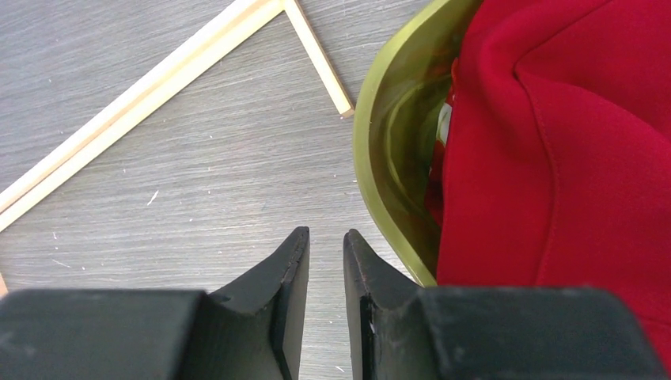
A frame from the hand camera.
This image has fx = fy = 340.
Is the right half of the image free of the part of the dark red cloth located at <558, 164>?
No.
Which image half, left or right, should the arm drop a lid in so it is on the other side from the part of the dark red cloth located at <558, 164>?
Left.
